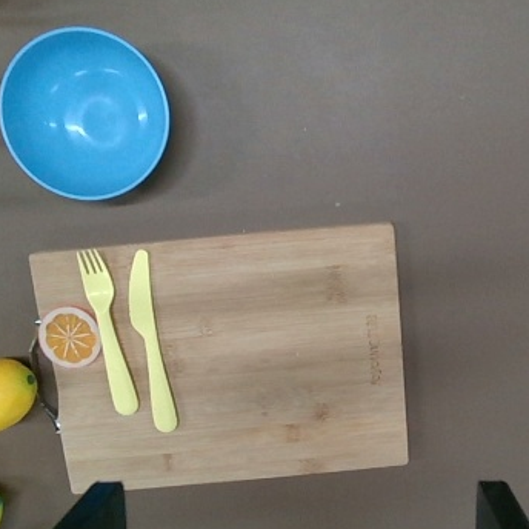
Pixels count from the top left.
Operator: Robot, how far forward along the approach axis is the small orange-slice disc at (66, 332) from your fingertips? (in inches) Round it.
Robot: 15
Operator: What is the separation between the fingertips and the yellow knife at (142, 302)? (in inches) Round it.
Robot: 16
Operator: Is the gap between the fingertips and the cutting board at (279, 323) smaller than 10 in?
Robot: No.
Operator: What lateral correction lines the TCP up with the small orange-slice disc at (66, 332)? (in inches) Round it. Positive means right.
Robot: -9
